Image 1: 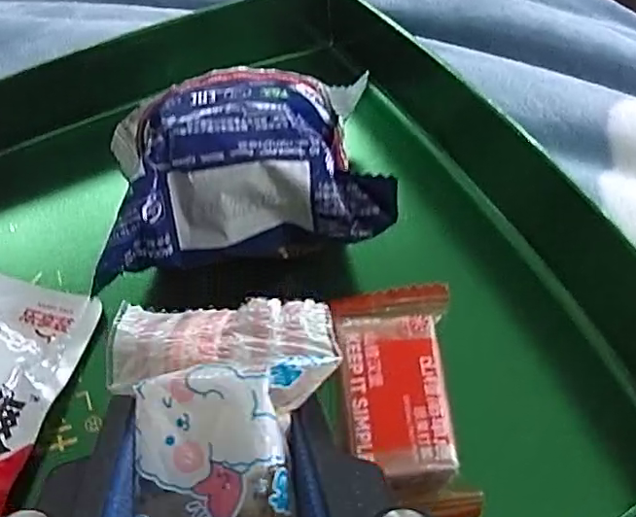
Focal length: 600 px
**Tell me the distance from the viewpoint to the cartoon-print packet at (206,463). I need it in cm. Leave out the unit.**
10.0

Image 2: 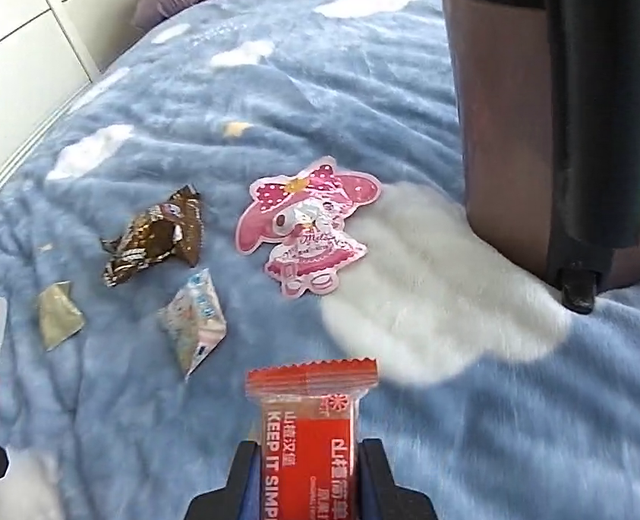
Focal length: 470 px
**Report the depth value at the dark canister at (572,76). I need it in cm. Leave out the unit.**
11.4

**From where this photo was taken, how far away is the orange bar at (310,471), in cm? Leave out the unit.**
10.2

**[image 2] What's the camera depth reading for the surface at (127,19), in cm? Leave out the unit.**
154.4

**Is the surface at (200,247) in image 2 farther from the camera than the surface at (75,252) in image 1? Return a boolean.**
True

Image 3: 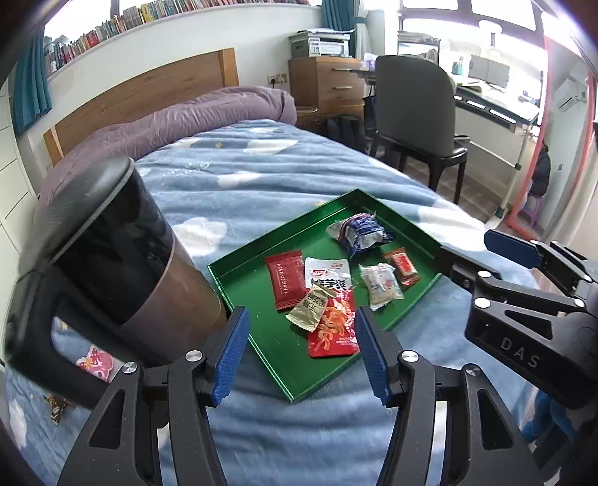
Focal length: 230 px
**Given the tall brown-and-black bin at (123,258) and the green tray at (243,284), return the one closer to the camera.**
tall brown-and-black bin

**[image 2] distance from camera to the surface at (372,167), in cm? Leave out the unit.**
33.5

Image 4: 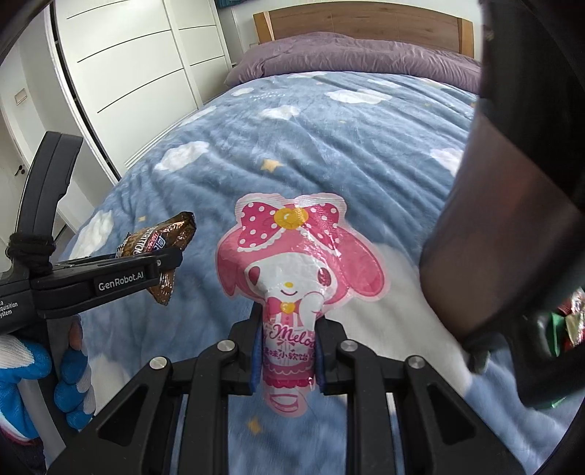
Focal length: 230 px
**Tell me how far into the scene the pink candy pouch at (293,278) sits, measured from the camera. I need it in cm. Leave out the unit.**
9.8

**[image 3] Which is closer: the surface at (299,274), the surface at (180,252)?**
surface at (180,252)

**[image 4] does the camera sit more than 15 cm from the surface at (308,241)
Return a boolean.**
False

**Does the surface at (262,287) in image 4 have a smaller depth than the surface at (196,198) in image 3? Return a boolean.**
True

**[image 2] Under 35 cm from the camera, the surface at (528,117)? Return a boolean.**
True

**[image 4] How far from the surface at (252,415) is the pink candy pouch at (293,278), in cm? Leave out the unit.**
12.6

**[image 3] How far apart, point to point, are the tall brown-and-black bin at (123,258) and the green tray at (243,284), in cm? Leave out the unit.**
21.7

